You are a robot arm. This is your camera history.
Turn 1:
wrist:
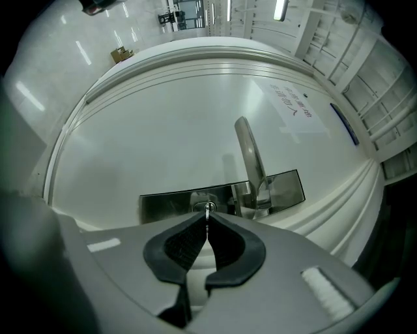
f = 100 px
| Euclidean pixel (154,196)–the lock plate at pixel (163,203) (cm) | 2.1 |
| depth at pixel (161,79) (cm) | 32.5 |
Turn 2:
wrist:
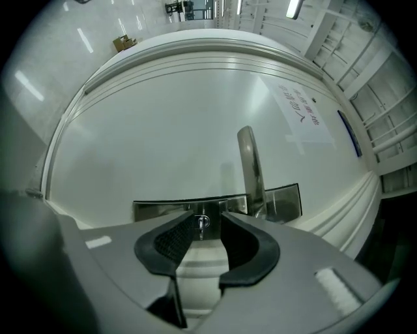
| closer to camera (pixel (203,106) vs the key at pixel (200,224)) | key at pixel (200,224) |
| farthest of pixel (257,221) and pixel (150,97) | pixel (150,97) |
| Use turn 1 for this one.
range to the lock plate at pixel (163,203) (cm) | 15.2 |
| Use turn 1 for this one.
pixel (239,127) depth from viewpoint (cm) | 14.4 |
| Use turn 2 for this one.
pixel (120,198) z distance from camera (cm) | 15.3 |
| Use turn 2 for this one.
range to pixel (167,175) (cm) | 16.9 |
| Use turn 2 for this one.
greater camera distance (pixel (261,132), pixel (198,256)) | pixel (261,132) |
